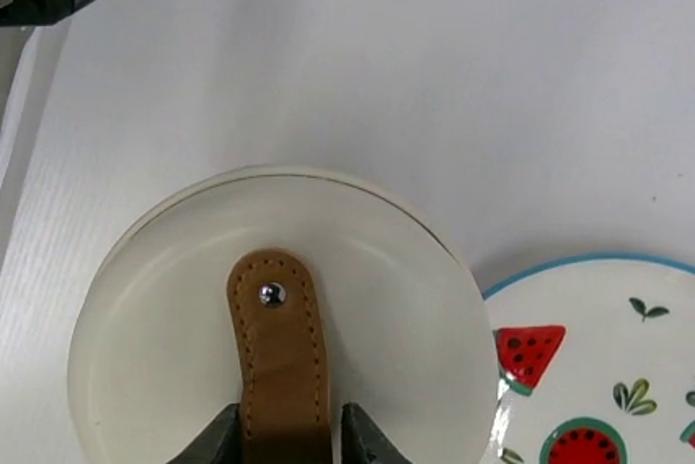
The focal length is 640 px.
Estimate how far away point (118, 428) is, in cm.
15.5
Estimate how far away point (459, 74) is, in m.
0.30
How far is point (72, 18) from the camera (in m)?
0.31
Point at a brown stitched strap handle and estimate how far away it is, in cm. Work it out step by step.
Location: (286, 420)
Edge pixels: (242, 411), (328, 403)
Apparent size = sqrt((328 - 242)^2 + (411 - 403)^2) = 86 px
True size ≈ 1.9 cm
Depth = focal length * true size / apparent size = 640 * 1.9 / 86 = 14.1 cm
